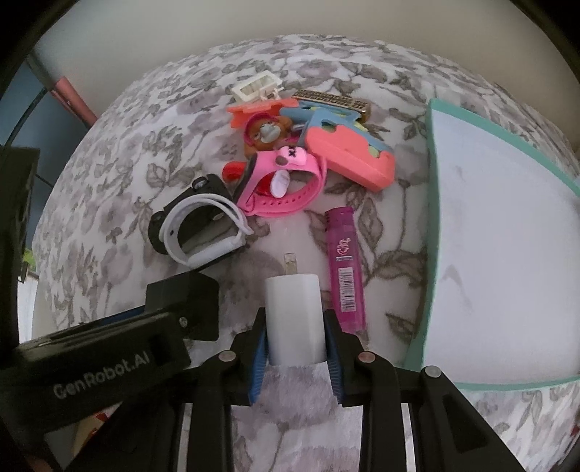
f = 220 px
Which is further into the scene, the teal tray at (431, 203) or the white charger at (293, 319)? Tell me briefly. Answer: My answer is the teal tray.
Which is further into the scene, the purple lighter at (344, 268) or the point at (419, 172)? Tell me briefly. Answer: My answer is the point at (419, 172).
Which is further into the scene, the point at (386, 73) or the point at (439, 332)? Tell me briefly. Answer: My answer is the point at (386, 73).
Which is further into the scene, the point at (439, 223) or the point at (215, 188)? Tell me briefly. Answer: My answer is the point at (215, 188).
